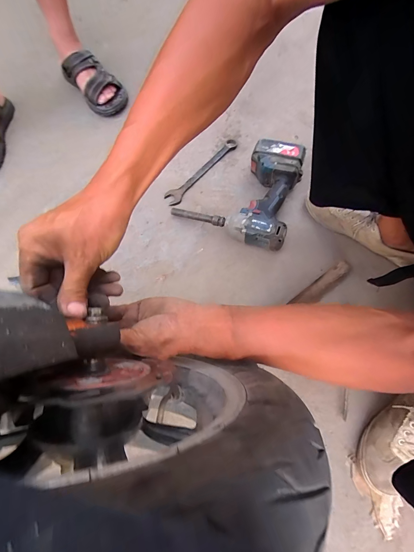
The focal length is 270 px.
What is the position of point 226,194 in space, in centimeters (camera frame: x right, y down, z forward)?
(4.8, -19.6, 65.8)

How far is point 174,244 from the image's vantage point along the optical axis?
0.614 meters

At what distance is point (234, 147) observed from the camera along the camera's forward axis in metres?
0.703

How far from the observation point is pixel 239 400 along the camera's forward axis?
0.724 feet

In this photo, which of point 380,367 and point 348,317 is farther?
point 348,317

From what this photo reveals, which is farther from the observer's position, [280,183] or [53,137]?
[53,137]

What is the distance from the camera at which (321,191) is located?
497 millimetres

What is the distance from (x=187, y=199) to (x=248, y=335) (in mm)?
443

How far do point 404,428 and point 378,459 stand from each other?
0.206 ft

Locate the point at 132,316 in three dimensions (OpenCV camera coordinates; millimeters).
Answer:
(-95, 51, 345)

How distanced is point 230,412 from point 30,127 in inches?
34.68

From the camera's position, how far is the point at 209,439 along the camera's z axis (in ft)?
0.509

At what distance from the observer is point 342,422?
468mm

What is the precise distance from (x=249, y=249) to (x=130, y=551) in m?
0.554

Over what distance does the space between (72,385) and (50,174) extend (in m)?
0.654

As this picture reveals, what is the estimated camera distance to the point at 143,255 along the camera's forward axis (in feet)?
1.994

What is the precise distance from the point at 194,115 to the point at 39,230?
187 mm

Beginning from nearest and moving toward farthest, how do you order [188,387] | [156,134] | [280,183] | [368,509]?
[156,134]
[188,387]
[368,509]
[280,183]

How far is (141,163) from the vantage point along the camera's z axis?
0.259m

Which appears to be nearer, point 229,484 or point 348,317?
point 229,484

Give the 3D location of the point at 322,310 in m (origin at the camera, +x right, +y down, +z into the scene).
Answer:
(0.133, 0.039, 0.314)

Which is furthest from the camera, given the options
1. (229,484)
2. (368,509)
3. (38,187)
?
(38,187)

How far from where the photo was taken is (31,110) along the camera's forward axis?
2.496 feet
